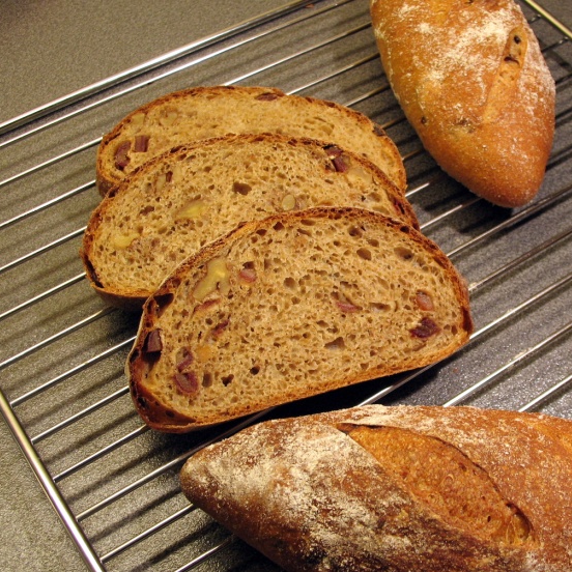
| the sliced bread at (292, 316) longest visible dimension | 0.12 metres |
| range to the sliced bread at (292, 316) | 0.37 metres |
